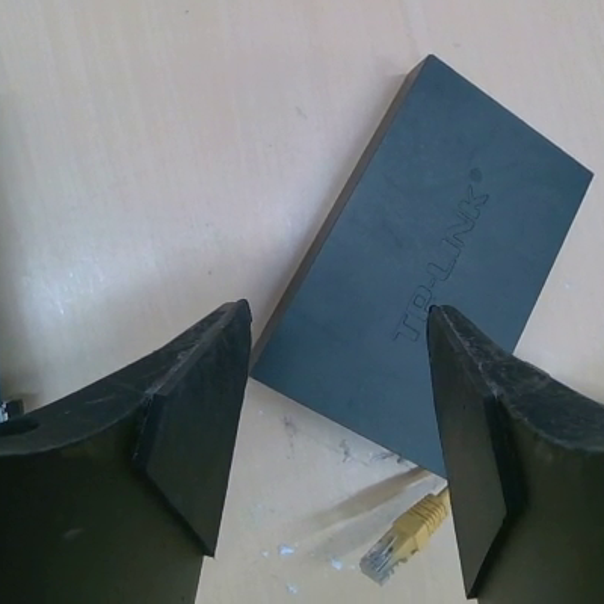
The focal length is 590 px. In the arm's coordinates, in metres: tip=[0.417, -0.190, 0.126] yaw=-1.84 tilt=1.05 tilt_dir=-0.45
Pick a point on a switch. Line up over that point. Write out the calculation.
Switch: at (434, 257)
Going straight down, the gripper lands at: (282, 320)
Error right in the picture ≈ 0.063 m
Error up in the picture ≈ 0.026 m
Picture right, in the arm's axes = (cos(yaw), sin(yaw)) = (cos(-1.84), sin(-1.84)) = (-0.266, -0.964)
Picture up, in the arm's axes = (-sin(yaw), cos(yaw)) = (0.964, -0.266)
Move = error right · picture right + error up · picture up = 0.063 · (-0.266, -0.964) + 0.026 · (0.964, -0.266) = (0.008, -0.068) m
Target = tip + move = (0.417, -0.190) + (0.008, -0.068) = (0.425, -0.258) m
Length of the move = √(0.008² + (-0.068)²) = 0.068 m
Already lined up (within 0.02 m)? 0.068 ≥ 0.02, so no
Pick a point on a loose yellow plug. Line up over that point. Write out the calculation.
Loose yellow plug: at (403, 544)
Going straight down, the gripper lands at: (282, 320)
Error right in the picture ≈ 0.049 m
Error up in the picture ≈ -0.087 m
Picture right, in the arm's axes = (cos(yaw), sin(yaw)) = (cos(-1.84), sin(-1.84)) = (-0.266, -0.964)
Picture up, in the arm's axes = (-sin(yaw), cos(yaw)) = (0.964, -0.266)
Move = error right · picture right + error up · picture up = 0.049 · (-0.266, -0.964) + (-0.087) · (0.964, -0.266) = (-0.097, -0.024) m
Target = tip + move = (0.417, -0.190) + (-0.097, -0.024) = (0.320, -0.214) m
Length of the move = √((-0.097)² + (-0.024)²) = 0.100 m
Already lined up (within 0.02 m)? 0.100 ≥ 0.02, so no
